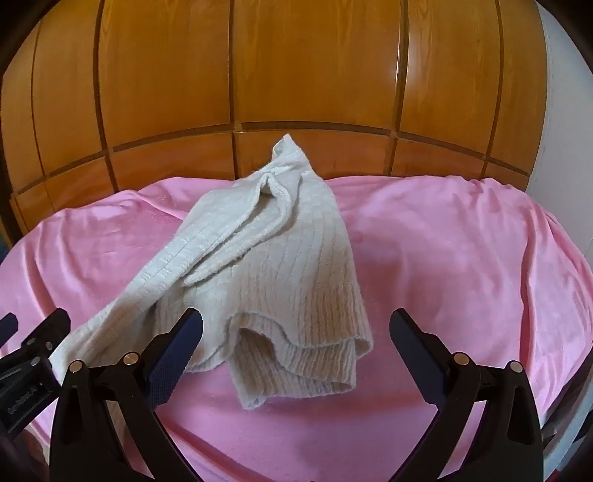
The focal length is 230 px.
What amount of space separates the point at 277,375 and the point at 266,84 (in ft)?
1.71

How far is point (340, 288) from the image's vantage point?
24.2 cm

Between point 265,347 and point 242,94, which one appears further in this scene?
point 242,94

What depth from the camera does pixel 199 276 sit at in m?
0.25

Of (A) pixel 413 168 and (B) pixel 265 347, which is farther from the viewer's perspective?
(A) pixel 413 168

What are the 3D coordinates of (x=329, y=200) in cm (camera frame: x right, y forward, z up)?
(5.9, 39.1, 8.6)

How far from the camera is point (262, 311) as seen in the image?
0.19m

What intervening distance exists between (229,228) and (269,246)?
6.1 cm

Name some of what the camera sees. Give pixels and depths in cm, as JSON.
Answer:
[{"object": "ribbed hem", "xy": [297, 363], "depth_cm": 18.2}]

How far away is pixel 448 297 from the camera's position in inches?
10.62

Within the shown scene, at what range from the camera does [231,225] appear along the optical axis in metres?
0.29

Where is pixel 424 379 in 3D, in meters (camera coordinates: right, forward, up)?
(0.049, 0.067, -0.050)

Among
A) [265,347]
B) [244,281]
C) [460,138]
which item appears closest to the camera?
[265,347]

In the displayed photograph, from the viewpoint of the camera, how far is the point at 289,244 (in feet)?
0.93

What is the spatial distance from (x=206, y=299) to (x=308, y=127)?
0.43 m

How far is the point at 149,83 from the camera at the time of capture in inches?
13.86

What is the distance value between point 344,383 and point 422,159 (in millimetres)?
596

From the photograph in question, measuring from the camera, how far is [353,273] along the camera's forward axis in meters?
0.26
